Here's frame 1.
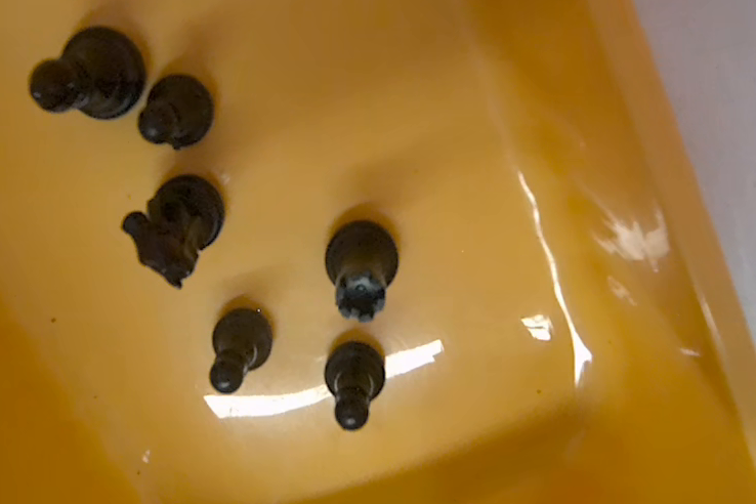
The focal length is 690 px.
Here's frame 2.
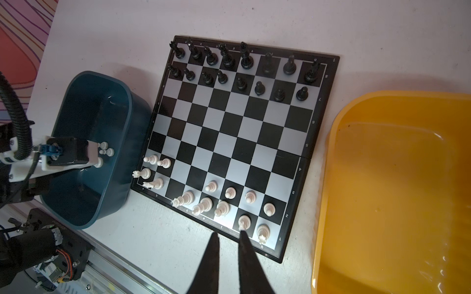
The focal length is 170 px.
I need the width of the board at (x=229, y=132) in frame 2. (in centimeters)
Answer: 27.6
